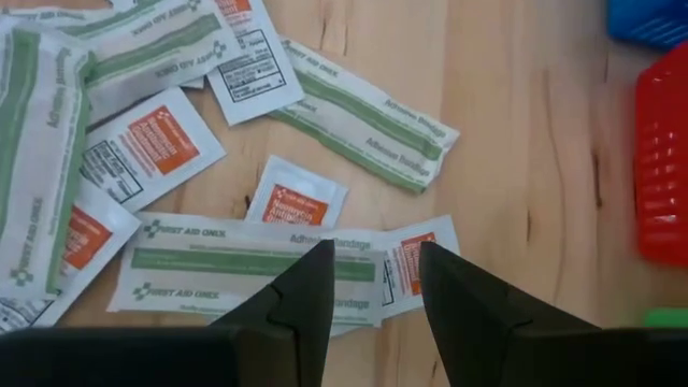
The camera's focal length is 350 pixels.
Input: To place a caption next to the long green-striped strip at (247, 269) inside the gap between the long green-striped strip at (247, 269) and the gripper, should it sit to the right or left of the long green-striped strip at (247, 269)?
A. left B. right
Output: B
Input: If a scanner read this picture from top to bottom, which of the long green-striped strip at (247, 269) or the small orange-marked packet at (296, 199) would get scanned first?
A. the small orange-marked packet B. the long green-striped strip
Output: A
